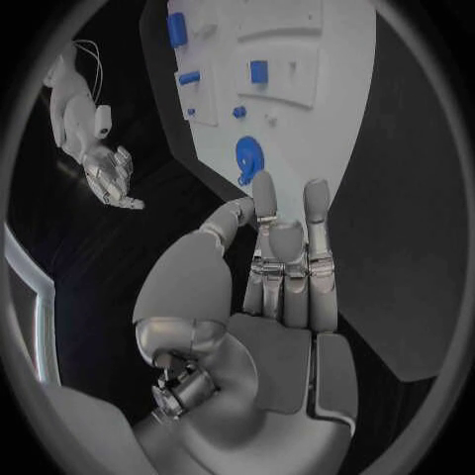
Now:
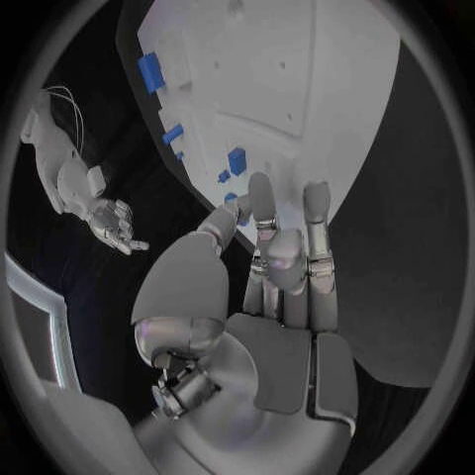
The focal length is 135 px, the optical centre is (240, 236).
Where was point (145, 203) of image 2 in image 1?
[147, 196]
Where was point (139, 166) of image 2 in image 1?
[144, 161]
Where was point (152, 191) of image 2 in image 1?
[155, 186]
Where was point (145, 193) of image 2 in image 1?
[148, 187]
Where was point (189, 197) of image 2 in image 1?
[192, 193]
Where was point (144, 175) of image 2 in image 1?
[149, 171]
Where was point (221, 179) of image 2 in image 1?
[235, 111]
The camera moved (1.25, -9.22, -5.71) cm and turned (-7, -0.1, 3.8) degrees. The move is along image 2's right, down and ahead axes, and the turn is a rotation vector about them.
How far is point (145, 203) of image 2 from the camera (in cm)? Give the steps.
Match in image 1: (147, 196)
Lens distortion: too large to triangulate
Estimated depth ≈ 88.3 cm
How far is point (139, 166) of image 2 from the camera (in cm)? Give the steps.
Match in image 1: (144, 161)
Lens distortion: too large to triangulate
Estimated depth ≈ 97.6 cm
